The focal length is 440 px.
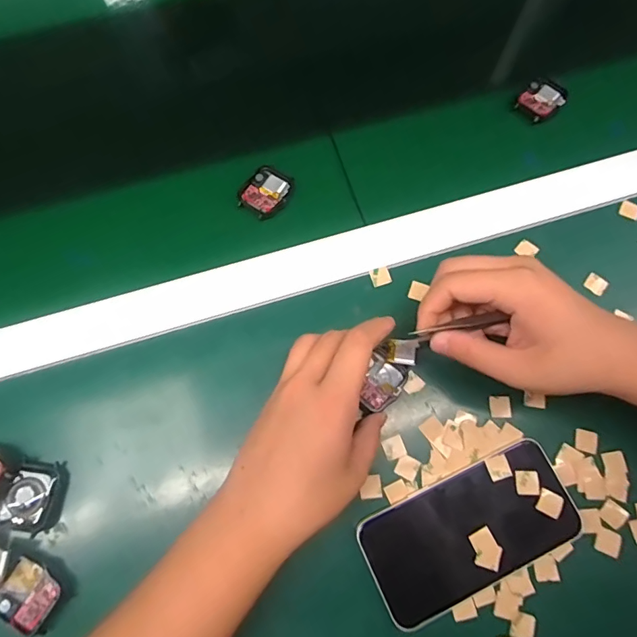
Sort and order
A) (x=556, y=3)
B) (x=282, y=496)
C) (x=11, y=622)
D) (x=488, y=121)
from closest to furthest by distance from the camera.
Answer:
1. (x=282, y=496)
2. (x=11, y=622)
3. (x=488, y=121)
4. (x=556, y=3)

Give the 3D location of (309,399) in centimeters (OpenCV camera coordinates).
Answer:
(-0.5, 4.8, 26.2)

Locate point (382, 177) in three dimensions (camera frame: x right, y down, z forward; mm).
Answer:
(100, -223, 700)

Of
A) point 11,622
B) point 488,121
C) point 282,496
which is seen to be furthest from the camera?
point 488,121

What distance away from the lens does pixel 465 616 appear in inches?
11.65

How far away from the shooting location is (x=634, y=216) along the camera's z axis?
15.04 inches

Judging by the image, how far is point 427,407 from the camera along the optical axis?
13.08 inches

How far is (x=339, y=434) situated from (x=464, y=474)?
0.378 ft

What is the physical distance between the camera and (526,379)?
0.886 feet

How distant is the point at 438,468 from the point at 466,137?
1.574ft

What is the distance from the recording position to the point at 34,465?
31.2 cm

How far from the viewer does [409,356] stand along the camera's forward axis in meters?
0.33

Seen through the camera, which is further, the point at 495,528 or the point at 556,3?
the point at 556,3

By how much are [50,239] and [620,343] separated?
44.5 cm

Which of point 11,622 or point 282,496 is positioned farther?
point 11,622

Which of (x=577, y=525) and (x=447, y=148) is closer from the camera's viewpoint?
(x=577, y=525)

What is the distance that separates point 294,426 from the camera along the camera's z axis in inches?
10.19

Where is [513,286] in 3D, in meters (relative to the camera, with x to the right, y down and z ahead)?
(0.115, -0.019, 0.263)

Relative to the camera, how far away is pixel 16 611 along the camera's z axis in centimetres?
28.6

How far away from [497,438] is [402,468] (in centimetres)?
7.4

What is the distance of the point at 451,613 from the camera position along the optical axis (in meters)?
0.30

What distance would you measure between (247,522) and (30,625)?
0.575 feet

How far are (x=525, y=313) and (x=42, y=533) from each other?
0.36 meters
